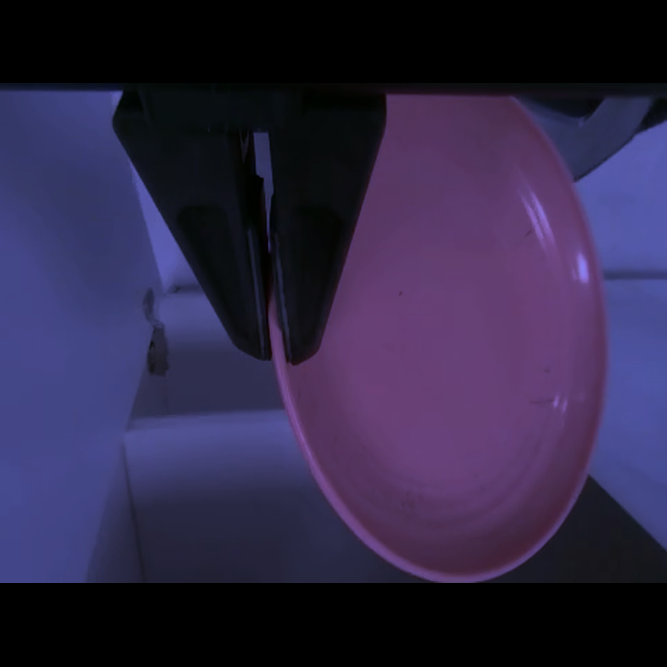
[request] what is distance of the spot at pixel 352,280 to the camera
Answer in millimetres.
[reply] 146 mm.
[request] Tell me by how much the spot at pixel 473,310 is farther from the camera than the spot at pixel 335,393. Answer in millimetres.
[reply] 44 mm.
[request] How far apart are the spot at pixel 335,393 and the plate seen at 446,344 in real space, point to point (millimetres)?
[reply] 55 mm.
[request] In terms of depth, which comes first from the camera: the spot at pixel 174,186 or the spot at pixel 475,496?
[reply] The spot at pixel 174,186.
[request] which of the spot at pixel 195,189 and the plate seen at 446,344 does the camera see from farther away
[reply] The plate seen at 446,344.
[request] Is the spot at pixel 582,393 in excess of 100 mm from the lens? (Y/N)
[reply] Y.
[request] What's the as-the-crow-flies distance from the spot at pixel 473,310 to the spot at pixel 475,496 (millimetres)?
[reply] 69 mm.
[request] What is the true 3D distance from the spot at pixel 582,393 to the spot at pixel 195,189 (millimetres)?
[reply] 180 mm.
